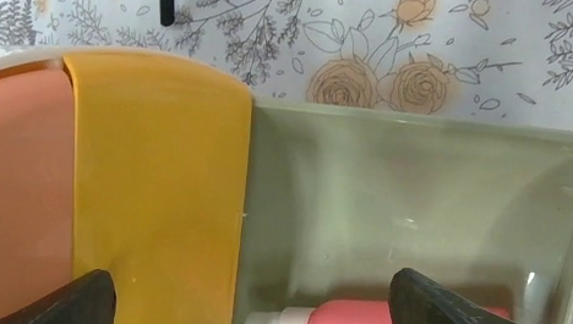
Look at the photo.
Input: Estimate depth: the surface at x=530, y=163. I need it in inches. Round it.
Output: ~9 inches
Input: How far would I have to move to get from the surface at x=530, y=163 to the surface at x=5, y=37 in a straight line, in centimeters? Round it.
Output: ~39 centimeters
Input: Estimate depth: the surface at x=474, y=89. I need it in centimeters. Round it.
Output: ~25 centimeters
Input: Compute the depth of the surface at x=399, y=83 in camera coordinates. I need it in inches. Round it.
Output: ~11 inches
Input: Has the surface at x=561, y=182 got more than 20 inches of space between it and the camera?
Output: nope
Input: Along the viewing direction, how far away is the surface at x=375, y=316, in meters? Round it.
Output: ~0.24 meters
